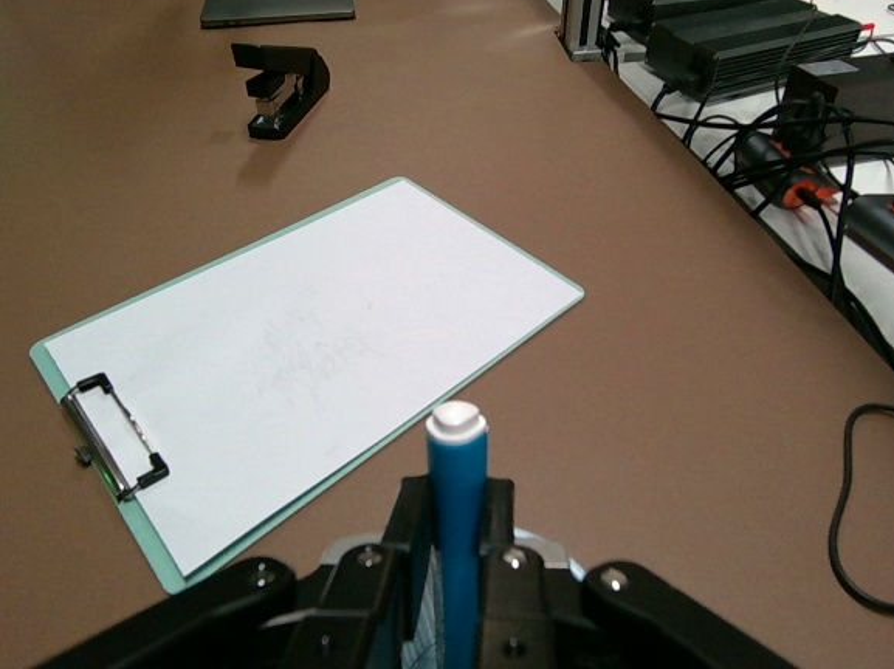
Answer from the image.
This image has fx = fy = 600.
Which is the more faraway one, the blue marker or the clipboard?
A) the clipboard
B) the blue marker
A
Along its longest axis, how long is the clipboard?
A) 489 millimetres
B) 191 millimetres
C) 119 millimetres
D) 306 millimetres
D
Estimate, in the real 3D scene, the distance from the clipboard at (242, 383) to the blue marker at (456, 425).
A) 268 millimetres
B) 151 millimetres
A
